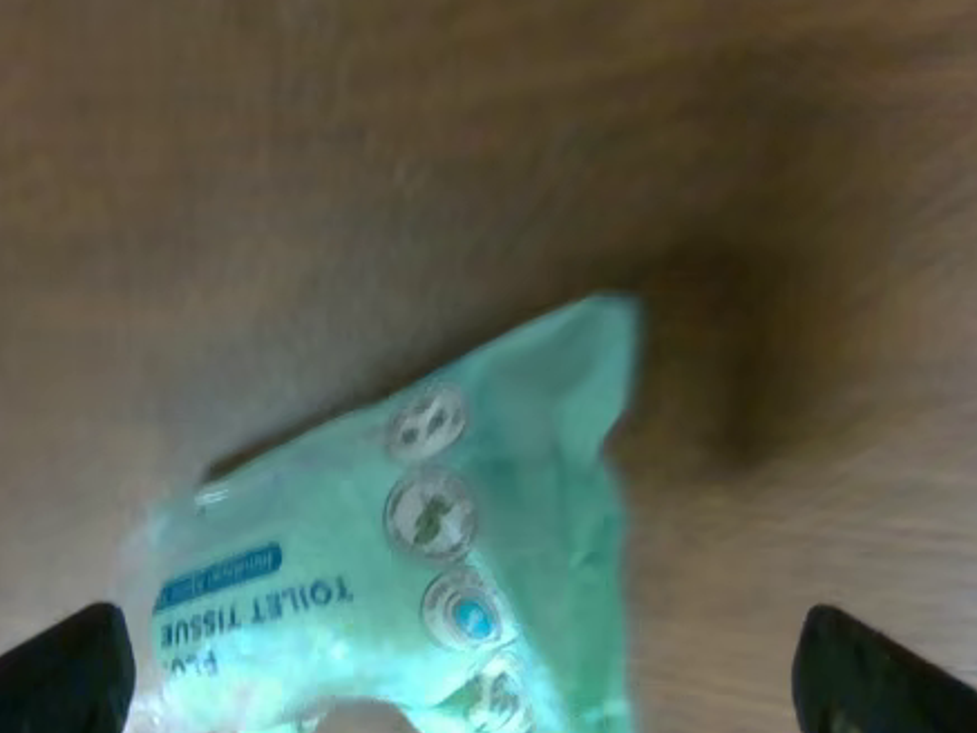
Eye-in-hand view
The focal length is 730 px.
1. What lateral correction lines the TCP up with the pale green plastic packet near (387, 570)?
Left by 1.0 centimetres
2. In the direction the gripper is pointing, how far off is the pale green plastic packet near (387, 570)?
1.7 centimetres
